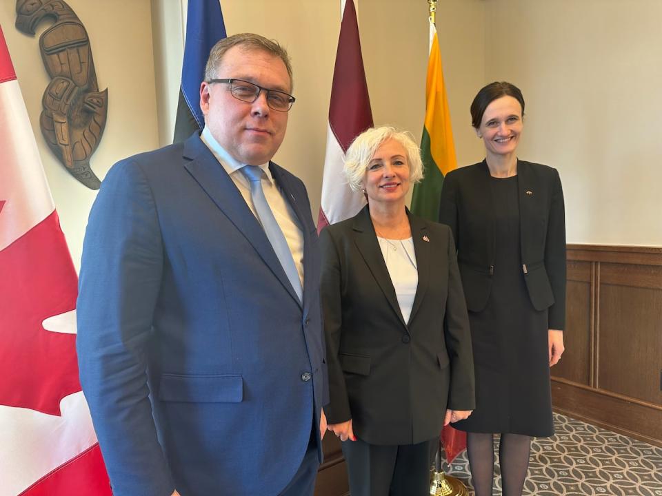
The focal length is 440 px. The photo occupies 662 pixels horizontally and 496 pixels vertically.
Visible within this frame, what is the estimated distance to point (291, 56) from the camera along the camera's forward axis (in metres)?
2.11

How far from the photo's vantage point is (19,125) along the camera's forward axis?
1.22 metres

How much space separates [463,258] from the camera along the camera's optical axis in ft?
6.09

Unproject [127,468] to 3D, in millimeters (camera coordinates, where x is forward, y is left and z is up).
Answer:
(774, 354, -384)

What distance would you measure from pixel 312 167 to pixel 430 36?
1.08 m

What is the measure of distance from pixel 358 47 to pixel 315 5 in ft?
1.01

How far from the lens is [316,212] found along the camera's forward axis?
2.31m

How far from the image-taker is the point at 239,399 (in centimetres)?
89

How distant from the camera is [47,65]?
61.1 inches

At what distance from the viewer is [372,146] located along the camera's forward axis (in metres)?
1.53

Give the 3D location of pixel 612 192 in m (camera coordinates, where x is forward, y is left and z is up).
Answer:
(2.89, -1.83, 0.36)

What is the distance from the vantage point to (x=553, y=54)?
3.13 metres

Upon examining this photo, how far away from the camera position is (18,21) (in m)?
1.50

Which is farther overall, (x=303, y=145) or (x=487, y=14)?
(x=487, y=14)

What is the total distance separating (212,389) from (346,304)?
64 centimetres

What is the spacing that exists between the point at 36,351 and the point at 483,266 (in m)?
1.55

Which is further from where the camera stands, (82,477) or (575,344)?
(575,344)

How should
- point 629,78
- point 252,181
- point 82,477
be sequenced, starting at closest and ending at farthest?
point 252,181 → point 82,477 → point 629,78

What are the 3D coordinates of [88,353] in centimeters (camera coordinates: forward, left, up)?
(77, 42, -18)

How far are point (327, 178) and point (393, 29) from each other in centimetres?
141

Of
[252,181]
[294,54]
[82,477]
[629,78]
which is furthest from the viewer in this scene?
[629,78]

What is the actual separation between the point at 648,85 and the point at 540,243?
1.69 meters

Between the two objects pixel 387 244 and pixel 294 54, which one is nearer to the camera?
pixel 387 244
